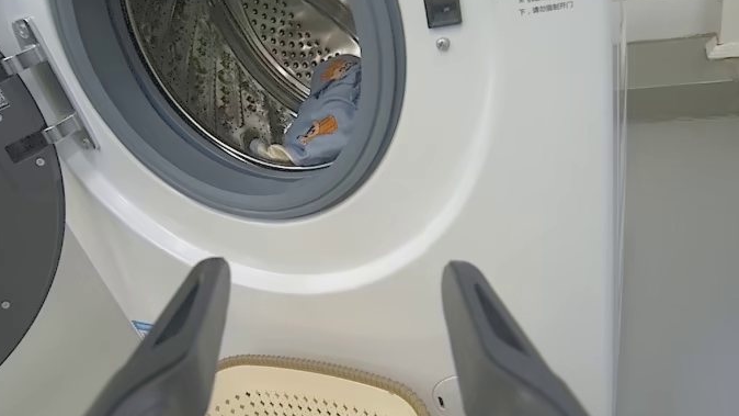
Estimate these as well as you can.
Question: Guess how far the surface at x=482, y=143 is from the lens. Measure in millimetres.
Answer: About 363 millimetres

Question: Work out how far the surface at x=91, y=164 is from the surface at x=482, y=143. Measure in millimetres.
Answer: About 402 millimetres

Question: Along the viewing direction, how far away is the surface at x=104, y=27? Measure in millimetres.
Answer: About 461 millimetres

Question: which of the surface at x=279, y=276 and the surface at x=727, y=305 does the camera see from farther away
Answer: The surface at x=727, y=305

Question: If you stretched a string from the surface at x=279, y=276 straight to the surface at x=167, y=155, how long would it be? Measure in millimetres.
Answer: About 161 millimetres

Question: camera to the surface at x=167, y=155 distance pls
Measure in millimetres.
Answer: About 502 millimetres

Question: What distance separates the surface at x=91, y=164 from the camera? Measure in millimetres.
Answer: About 533 millimetres

